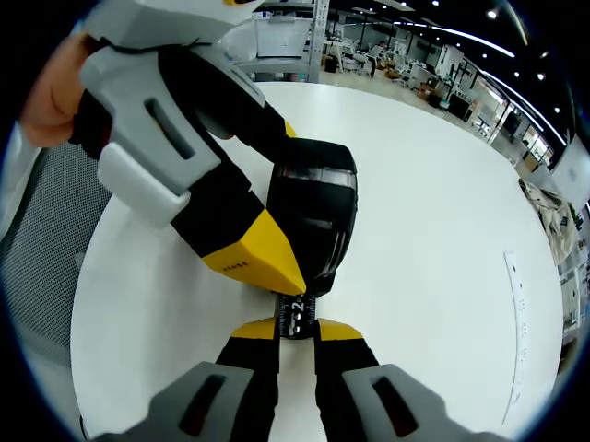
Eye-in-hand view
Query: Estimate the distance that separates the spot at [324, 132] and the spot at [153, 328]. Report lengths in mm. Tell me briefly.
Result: My estimate is 303 mm.
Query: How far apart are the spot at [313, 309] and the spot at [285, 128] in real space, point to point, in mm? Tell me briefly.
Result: Approximately 123 mm.
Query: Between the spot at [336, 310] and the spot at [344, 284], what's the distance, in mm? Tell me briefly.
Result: About 21 mm apart.
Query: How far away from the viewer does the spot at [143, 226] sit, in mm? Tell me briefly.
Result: About 155 mm from the camera.
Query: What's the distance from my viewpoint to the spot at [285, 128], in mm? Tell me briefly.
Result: It's 123 mm away.
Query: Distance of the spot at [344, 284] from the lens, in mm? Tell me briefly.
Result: Estimated at 142 mm.
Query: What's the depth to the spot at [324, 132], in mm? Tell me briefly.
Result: The camera is 254 mm from the spot at [324, 132].
